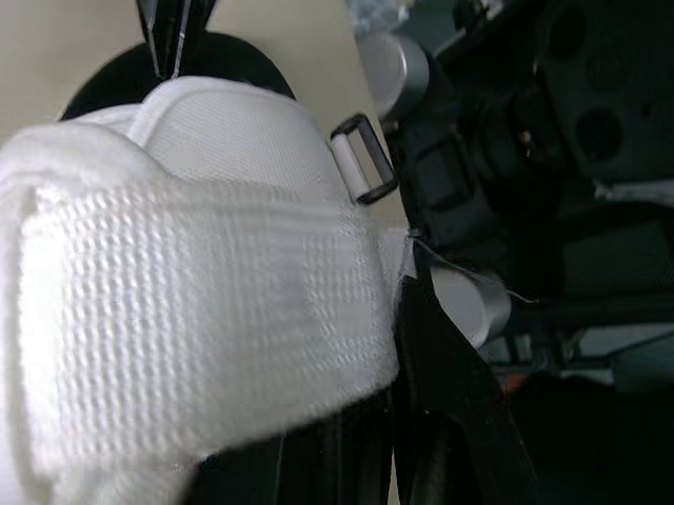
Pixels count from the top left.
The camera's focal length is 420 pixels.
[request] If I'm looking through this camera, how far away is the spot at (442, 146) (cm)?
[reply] 34.6 cm
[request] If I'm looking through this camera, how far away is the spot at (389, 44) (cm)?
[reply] 36.2 cm
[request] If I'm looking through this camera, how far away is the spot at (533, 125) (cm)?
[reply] 28.4 cm
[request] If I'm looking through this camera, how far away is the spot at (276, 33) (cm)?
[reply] 18.3 cm
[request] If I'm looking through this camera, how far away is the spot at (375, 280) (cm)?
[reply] 6.6 cm
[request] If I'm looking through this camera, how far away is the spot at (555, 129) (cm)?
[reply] 26.5 cm
